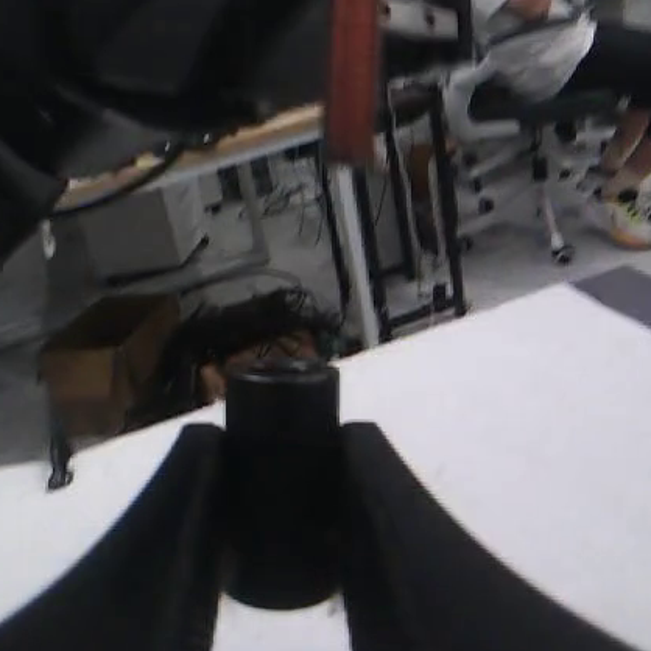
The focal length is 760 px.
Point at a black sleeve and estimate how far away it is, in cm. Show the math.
Pixel: (281, 510)
Opposite edges: (285, 360), (285, 609)
Span in the image = 609 - 360 = 249 px
Physical span ≈ 3.4 cm
Depth = focal length × physical span / span in the image = 760 × 3.4 / 249 = 10.4 cm
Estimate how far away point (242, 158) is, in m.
1.768
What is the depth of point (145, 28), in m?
0.149
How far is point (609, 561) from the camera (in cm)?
45.7
